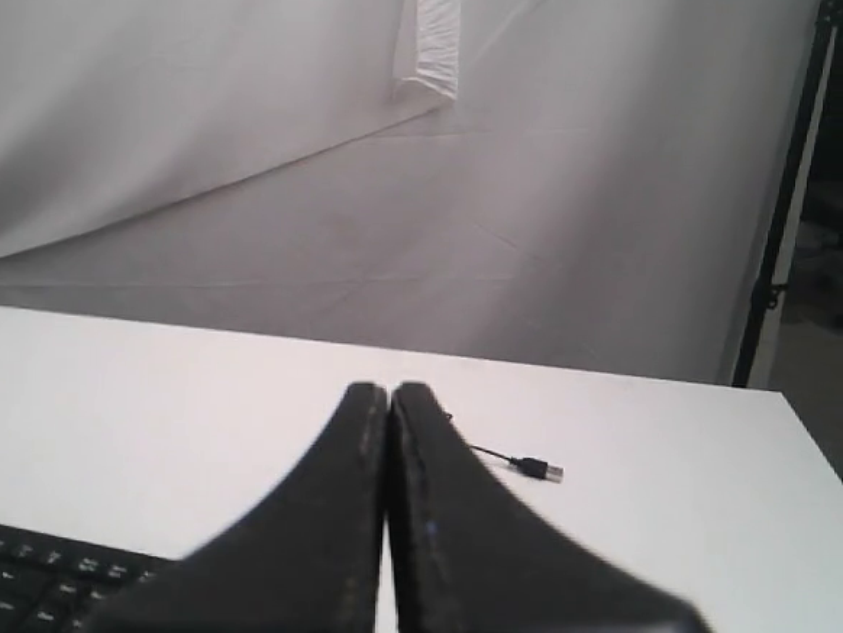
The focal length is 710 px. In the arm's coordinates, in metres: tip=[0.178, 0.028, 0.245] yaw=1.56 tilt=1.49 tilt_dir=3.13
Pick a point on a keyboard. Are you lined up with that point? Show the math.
Keyboard: at (3, 590)
Where the gripper would land, going straight down: below the picture
Gap right in the picture ≈ -0.198 m
Gap up in the picture ≈ 0.196 m
Picture right, in the arm's axes = (cos(yaw), sin(yaw)) = (cos(1.56), sin(1.56)) = (0.011, 1.000)
Picture up, in the arm's axes = (-sin(yaw), cos(yaw)) = (-1.000, 0.011)
Move = gap right × picture right + gap up × picture up = -0.198 × (0.011, 1.000) + 0.196 × (-1.000, 0.011) = (-0.198, -0.196) m
New position = tip + move = (0.178, 0.028) + (-0.198, -0.196) = (-0.020, -0.168) m
Length of the move = √((-0.198)² + (-0.196)²) = 0.279 m
Lined up (within 0.02 m)? 0.279 ≥ 0.02, so no
